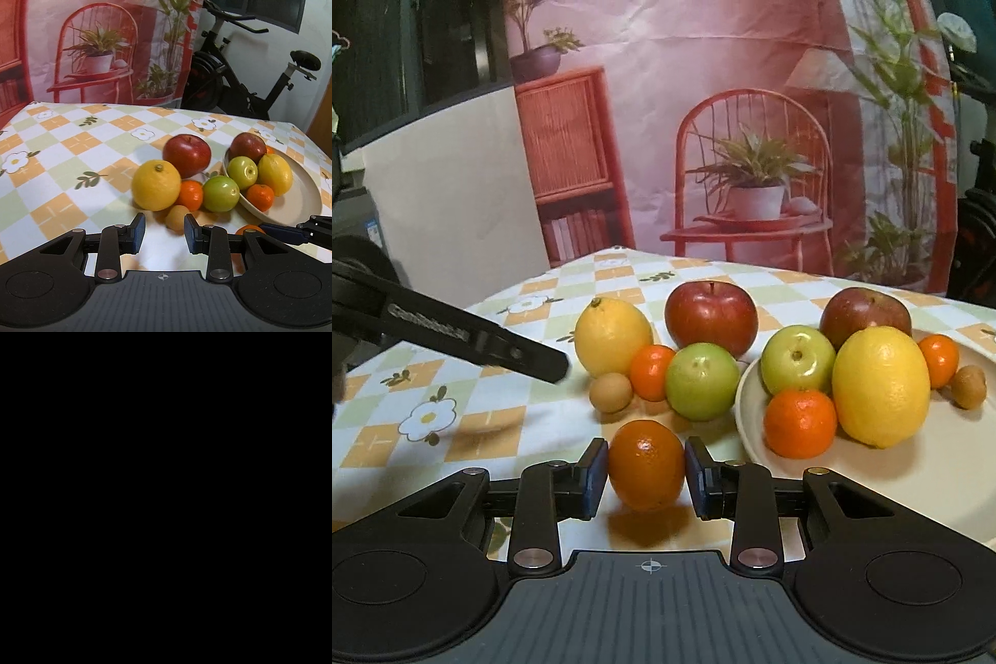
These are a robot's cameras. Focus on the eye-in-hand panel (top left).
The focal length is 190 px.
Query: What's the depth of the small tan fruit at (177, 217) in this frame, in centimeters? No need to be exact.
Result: 20
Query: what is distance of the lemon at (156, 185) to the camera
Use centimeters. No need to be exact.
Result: 19
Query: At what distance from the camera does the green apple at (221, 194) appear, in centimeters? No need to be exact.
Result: 21
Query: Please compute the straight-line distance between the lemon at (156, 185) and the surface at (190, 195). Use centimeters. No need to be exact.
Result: 5
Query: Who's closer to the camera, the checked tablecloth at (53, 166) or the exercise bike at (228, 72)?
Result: checked tablecloth
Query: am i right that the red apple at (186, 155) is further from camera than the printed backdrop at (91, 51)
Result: No
